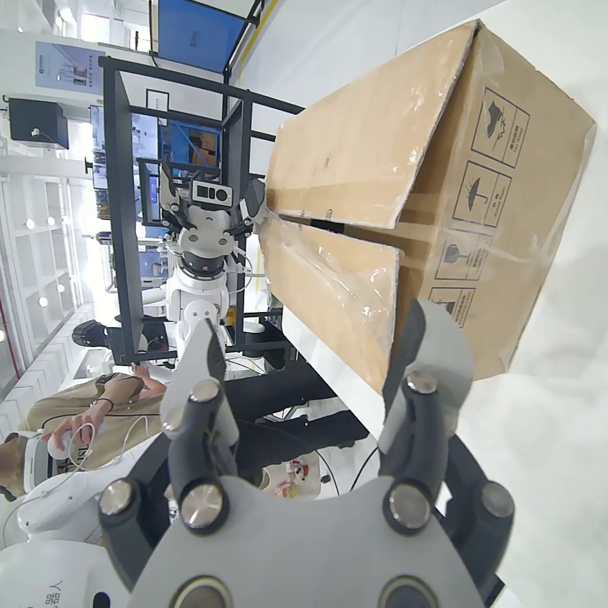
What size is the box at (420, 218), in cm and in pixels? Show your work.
Real span ≈ 27.7 cm
Opposite edges: (315, 333), (548, 79)
Apparent span = √((548 - 315)² + (333 - 79)²) = 345 px
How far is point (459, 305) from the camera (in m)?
0.207
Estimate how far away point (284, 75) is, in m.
2.001
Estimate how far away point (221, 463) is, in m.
0.072
